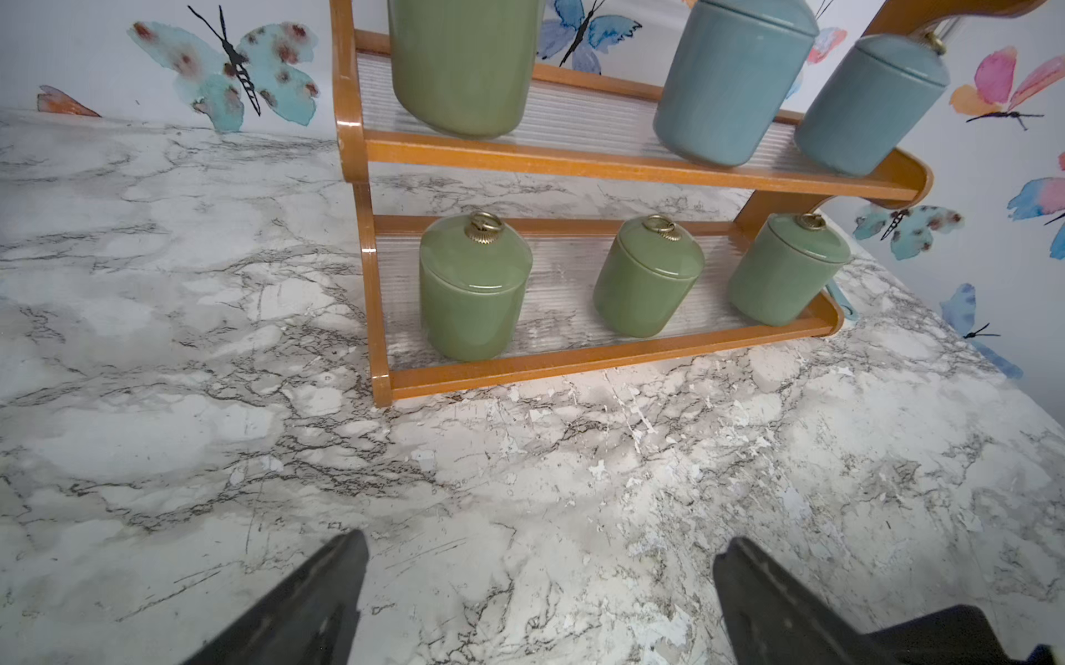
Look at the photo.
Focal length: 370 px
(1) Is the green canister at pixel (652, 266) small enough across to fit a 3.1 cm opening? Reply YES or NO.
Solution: NO.
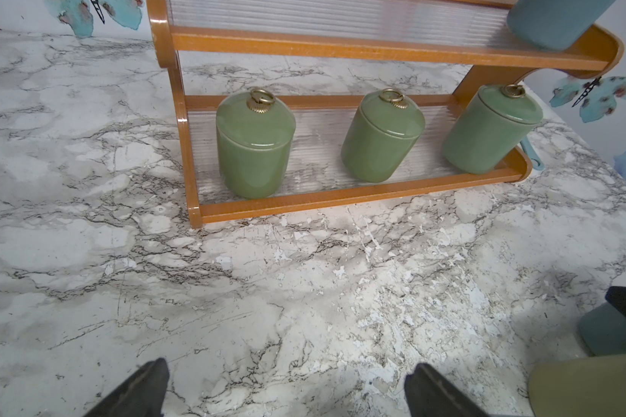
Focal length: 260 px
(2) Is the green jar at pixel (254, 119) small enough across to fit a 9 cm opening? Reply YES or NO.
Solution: YES.
